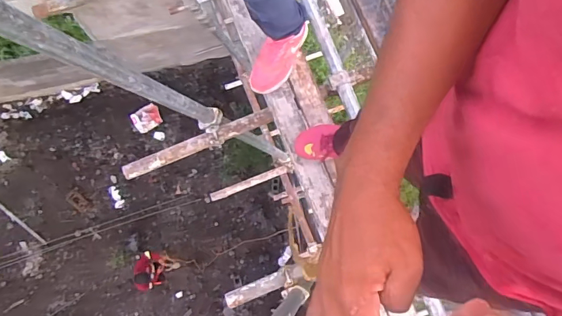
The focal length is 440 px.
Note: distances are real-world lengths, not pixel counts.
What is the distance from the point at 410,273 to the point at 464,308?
0.174ft

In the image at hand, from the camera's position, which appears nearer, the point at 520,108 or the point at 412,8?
the point at 520,108

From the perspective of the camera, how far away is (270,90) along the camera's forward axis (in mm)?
1446

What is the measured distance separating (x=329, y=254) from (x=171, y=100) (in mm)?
956

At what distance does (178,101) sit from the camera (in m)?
1.241

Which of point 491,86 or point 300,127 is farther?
point 300,127

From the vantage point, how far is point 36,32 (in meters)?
0.695

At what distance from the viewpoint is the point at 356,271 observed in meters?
0.316

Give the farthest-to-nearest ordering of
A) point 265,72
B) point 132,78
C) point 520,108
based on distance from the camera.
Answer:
point 265,72
point 132,78
point 520,108

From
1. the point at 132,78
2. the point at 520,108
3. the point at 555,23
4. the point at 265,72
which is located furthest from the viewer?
the point at 265,72

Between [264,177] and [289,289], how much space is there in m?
1.531

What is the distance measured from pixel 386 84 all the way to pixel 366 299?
0.165 metres

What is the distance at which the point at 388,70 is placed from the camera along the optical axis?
353mm

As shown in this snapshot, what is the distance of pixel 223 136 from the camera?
1.486 meters

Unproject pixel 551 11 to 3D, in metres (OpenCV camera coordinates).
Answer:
(0.147, -0.079, 0.239)

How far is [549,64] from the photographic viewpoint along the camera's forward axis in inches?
10.00

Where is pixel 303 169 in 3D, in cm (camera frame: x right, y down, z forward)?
(7.2, 3.8, 143.3)

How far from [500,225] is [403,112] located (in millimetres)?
131

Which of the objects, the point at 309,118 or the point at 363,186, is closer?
the point at 363,186

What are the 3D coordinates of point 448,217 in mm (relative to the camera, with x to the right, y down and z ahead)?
(204, 73, 537)

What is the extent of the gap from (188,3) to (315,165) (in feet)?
3.614

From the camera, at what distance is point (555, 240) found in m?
0.295

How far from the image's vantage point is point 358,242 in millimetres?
324
